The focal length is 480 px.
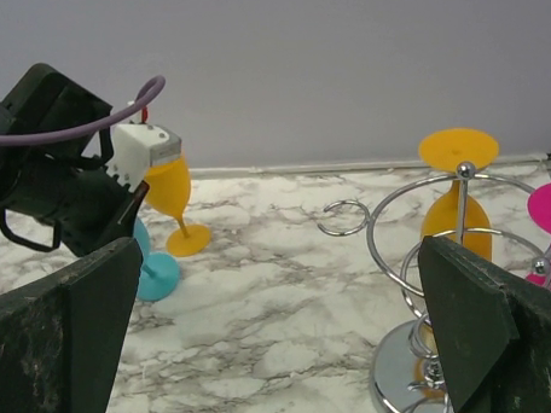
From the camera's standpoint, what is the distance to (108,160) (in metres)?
0.492

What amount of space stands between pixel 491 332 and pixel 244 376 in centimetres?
53.2

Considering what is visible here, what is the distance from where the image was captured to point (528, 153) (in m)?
0.803

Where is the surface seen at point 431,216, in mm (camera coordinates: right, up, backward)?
(169, -11, -507)

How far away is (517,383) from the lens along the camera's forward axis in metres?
0.082

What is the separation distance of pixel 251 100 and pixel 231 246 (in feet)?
0.857

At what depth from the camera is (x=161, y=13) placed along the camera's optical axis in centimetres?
75.8

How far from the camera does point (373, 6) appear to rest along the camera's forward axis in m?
0.691

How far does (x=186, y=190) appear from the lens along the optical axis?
2.333 ft

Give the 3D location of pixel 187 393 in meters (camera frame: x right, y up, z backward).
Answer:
(-0.105, -0.224, -0.585)

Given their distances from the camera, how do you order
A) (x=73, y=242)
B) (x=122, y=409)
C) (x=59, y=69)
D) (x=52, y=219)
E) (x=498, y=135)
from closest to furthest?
(x=52, y=219)
(x=73, y=242)
(x=122, y=409)
(x=498, y=135)
(x=59, y=69)

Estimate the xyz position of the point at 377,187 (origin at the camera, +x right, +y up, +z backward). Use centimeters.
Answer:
(17.5, 3.2, -80.6)

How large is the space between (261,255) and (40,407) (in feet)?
2.103

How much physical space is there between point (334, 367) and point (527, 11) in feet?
1.850

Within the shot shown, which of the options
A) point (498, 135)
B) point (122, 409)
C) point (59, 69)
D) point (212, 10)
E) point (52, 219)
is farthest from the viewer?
point (59, 69)

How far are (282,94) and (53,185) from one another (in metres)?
0.475

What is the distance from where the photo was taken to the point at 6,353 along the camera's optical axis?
0.284 feet

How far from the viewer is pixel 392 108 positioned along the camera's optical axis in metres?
0.795

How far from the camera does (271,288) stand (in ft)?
2.245

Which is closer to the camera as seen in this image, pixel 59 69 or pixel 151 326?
pixel 151 326

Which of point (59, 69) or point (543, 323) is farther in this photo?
point (59, 69)

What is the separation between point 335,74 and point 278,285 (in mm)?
355

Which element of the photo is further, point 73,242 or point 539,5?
point 539,5
